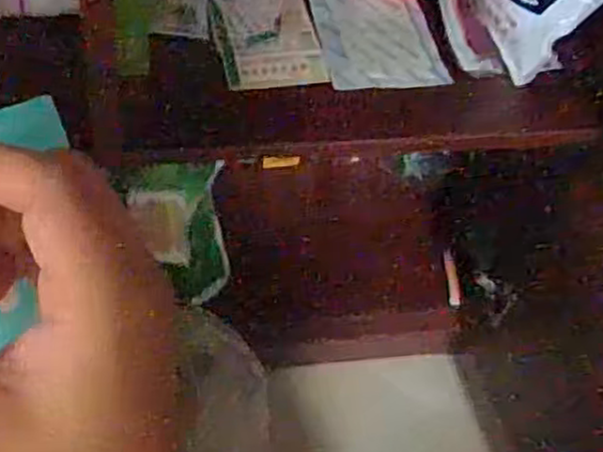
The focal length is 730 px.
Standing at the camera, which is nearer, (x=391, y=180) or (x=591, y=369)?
(x=591, y=369)

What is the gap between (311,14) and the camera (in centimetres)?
62.5

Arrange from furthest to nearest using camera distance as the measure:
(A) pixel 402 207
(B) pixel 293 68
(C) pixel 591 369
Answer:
(A) pixel 402 207 → (C) pixel 591 369 → (B) pixel 293 68

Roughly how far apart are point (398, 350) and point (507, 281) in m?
0.150

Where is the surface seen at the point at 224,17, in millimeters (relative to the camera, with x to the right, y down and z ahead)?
(-64, -176, 601)

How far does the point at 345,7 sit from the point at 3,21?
291 mm

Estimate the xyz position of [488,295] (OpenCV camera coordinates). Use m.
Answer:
(0.194, 0.070, 0.812)

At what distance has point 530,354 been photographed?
768 mm

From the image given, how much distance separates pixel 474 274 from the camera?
0.825 metres

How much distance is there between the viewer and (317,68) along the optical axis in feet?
1.934

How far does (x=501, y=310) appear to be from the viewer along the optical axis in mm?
795

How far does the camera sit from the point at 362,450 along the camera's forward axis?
1083mm

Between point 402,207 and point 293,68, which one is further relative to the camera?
point 402,207

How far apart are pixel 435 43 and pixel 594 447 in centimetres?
39.5

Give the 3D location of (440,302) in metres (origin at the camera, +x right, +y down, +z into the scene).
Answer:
(0.155, 0.084, 0.877)

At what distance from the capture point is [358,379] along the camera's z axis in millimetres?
1079

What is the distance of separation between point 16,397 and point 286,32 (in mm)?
468

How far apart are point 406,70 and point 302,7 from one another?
0.104m

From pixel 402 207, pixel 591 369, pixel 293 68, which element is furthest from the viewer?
pixel 402 207

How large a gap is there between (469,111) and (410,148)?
0.245 ft

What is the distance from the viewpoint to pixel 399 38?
62.8 cm

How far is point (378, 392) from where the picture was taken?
1060 mm

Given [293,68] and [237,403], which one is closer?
[293,68]
